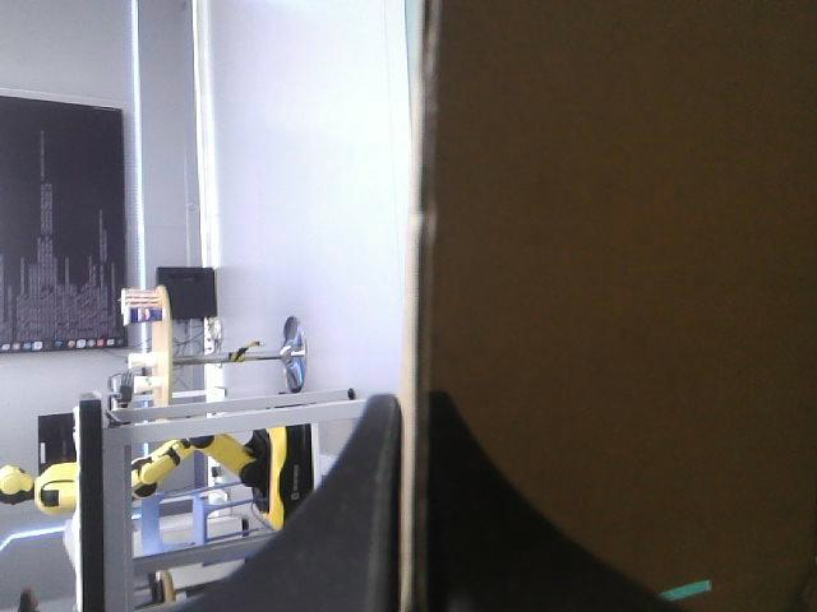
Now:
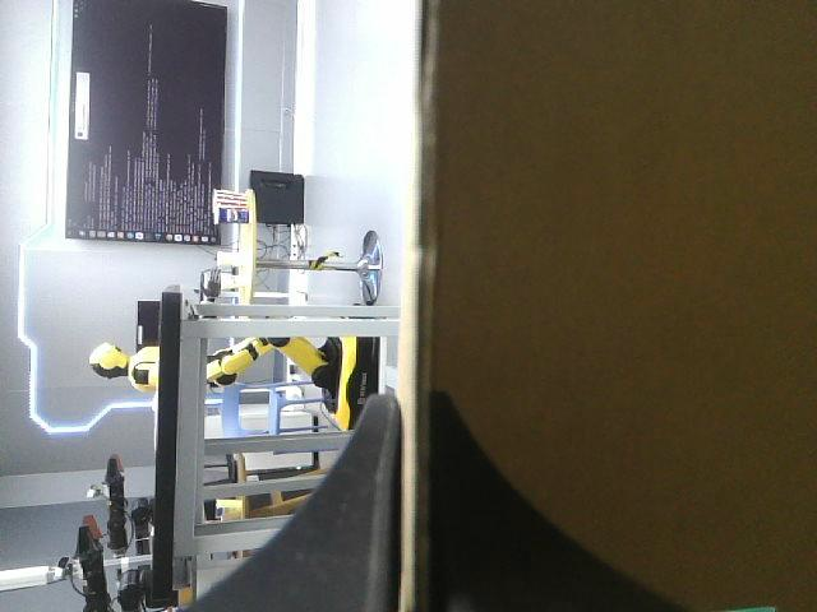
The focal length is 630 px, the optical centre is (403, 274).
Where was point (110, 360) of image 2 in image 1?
[13, 483]
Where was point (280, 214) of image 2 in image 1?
[192, 309]
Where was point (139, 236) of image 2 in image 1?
[38, 346]
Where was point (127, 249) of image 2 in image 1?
[24, 361]
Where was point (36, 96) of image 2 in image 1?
out of view
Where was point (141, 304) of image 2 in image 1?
[42, 419]
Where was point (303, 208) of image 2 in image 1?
[216, 301]
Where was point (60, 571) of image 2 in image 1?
out of view
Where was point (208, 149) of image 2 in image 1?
[110, 250]
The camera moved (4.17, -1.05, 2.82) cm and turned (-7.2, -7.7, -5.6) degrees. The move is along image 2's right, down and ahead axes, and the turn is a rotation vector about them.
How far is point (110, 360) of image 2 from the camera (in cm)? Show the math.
In image 1: (13, 483)
Lens distortion: small
Corrected for the turn = (13, 483) rotated by (7.2, 7.7, 5.6) degrees = (118, 356)
Parallax in x = 118 - 110 = 8 px, too small to triangulate
Estimated depth ~ 451.8 cm
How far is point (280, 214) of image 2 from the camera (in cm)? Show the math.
In image 1: (192, 309)
Lens distortion: small
Corrected for the turn = (192, 309) rotated by (7.2, 7.7, 5.6) degrees = (284, 214)
Parallax in x = 284 - 280 = 4 px, too small to triangulate
Estimated depth ~ 608.8 cm
